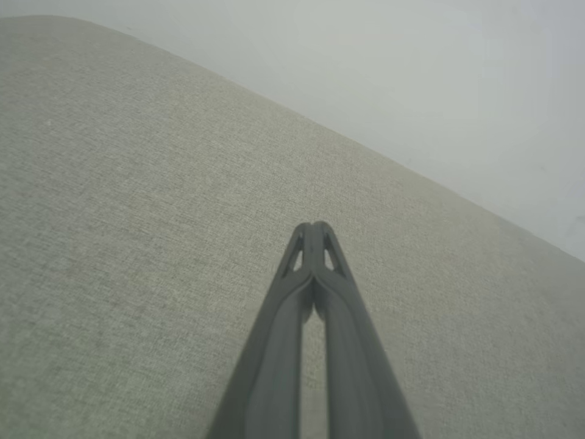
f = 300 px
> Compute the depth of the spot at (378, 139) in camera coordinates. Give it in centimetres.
63.8 centimeters
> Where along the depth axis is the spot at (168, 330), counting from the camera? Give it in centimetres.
17.3 centimeters
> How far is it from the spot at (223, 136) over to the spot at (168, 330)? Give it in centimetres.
20.1 centimeters
